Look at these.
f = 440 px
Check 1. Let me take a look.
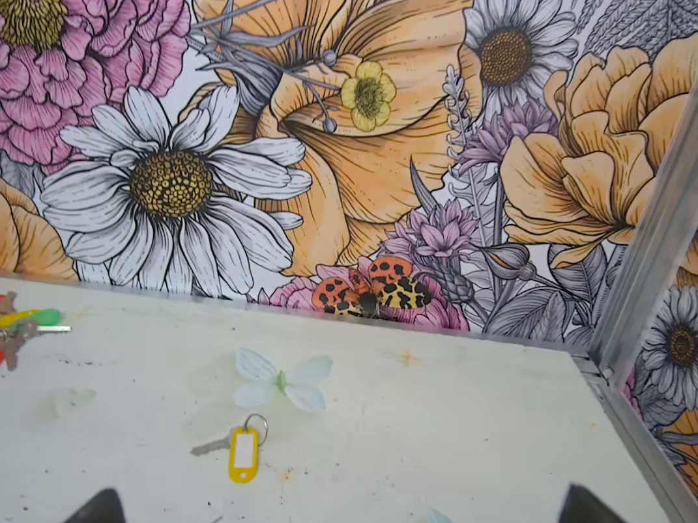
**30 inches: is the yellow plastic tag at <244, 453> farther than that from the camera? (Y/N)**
N

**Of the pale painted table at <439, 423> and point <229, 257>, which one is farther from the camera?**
point <229, 257>

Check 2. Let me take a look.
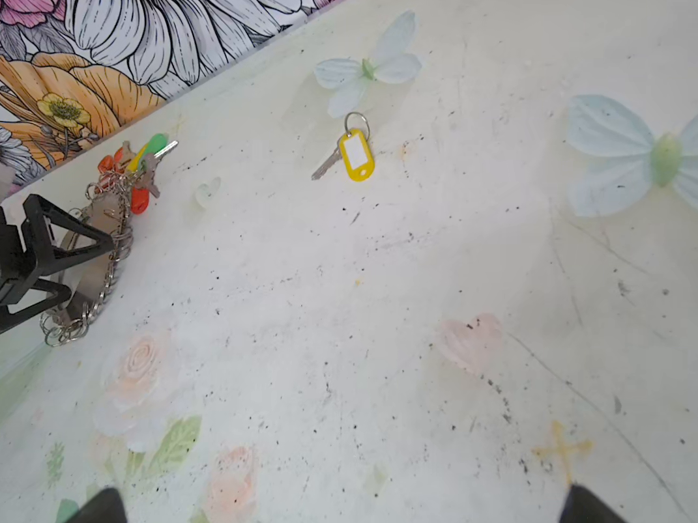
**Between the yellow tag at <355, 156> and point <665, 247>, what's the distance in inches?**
8.3

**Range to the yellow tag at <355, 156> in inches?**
13.7

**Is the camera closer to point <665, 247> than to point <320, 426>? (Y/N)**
Y

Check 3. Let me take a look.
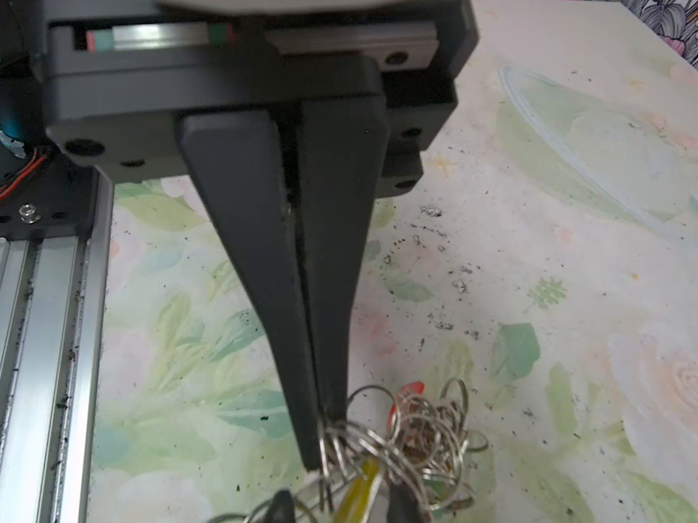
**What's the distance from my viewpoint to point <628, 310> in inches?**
13.3

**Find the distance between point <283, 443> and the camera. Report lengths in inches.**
9.6

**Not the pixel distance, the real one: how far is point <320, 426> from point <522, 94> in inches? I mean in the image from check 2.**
9.7

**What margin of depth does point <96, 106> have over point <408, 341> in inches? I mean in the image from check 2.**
13.4

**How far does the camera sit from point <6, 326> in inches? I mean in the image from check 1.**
18.3

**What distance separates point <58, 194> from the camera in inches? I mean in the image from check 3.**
11.9

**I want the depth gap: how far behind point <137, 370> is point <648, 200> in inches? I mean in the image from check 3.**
6.4

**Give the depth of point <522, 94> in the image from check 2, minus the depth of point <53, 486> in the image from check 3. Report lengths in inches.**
3.1

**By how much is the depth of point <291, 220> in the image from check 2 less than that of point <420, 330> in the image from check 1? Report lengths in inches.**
7.7

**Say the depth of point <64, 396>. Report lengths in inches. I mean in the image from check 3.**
9.8

